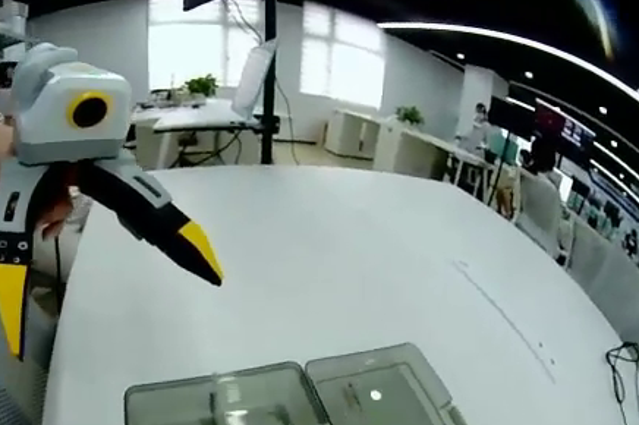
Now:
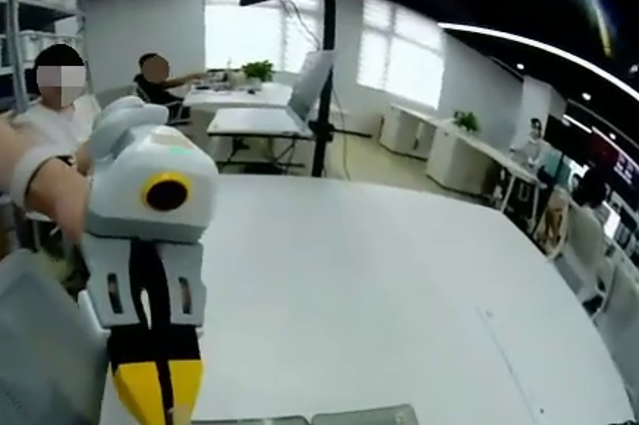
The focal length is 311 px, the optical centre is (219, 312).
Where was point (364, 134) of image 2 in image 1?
[309, 141]
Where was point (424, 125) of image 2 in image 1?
[367, 124]
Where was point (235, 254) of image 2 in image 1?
hidden
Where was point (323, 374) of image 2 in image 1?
[303, 328]
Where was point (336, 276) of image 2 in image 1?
[298, 239]
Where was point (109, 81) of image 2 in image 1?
hidden
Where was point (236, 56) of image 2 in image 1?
[179, 72]
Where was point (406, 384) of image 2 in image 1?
[398, 330]
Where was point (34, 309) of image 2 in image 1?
out of view
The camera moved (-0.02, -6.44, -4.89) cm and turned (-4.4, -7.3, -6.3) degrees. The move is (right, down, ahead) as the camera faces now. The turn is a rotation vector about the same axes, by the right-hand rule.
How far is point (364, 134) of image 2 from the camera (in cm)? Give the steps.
Match in image 1: (309, 141)
Lens distortion: too large to triangulate
Depth ≈ 377.3 cm
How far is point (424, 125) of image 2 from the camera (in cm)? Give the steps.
Match in image 1: (367, 124)
Lens distortion: too large to triangulate
Depth ≈ 300.9 cm
